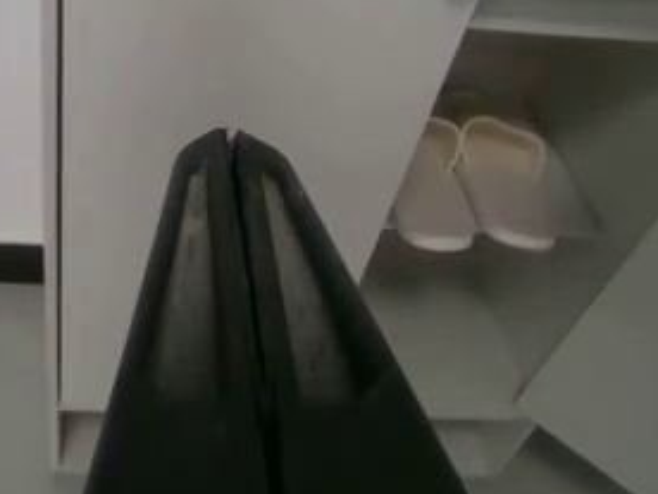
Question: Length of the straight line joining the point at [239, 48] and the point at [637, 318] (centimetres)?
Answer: 47.6 centimeters

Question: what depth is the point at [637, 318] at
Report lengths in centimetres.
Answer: 76.9 centimeters

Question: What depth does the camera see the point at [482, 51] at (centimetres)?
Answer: 88.3 centimeters

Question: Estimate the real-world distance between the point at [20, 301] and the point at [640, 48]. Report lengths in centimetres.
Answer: 76.0 centimeters

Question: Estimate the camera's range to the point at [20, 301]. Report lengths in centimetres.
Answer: 98.1 centimeters

